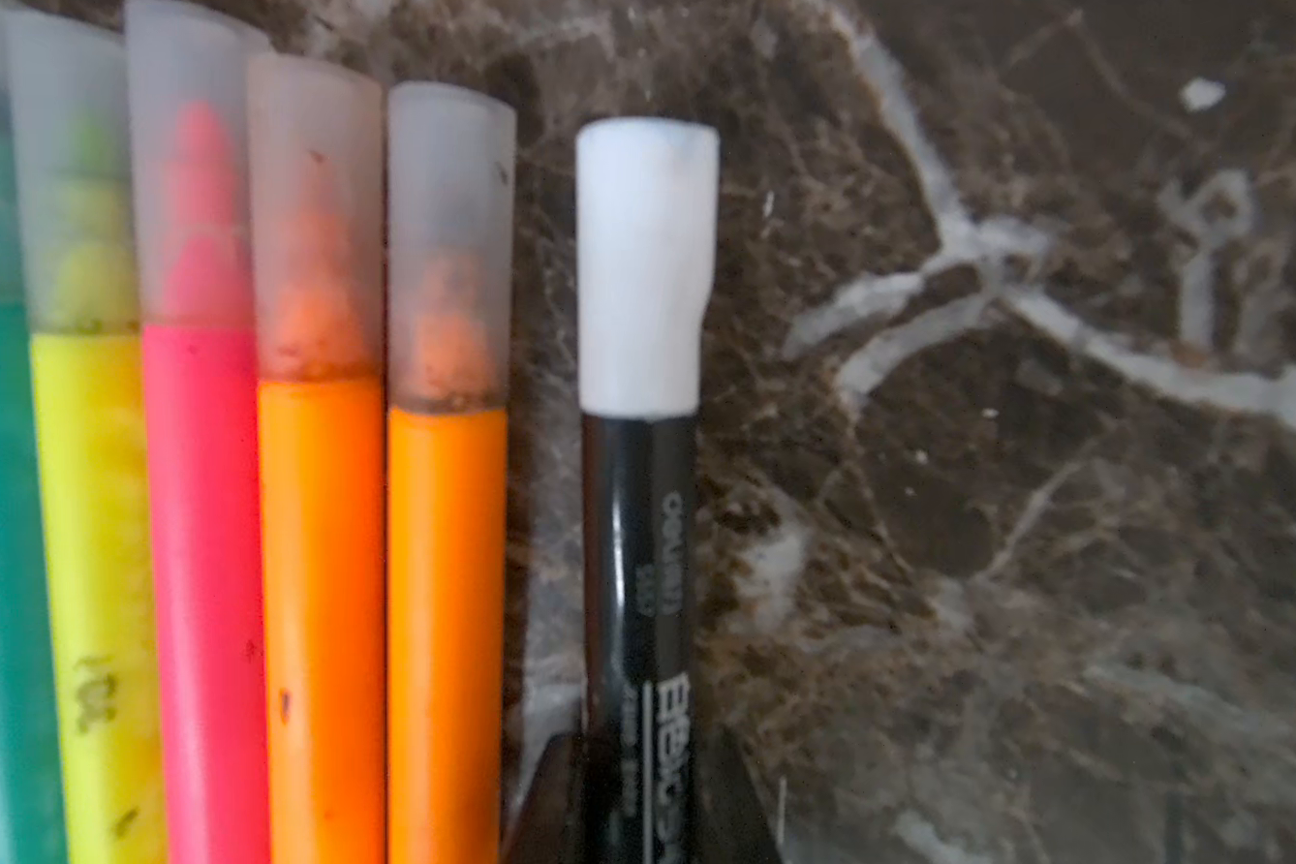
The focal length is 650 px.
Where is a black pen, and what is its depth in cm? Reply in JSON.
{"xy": [637, 575], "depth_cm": 7.7}
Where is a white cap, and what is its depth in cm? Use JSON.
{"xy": [646, 272], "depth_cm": 7.3}
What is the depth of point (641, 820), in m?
0.080
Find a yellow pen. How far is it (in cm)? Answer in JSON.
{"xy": [101, 575], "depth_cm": 8.8}
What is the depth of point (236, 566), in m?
0.089
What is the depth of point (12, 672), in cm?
9.1
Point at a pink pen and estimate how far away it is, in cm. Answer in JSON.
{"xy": [206, 575], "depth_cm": 8.8}
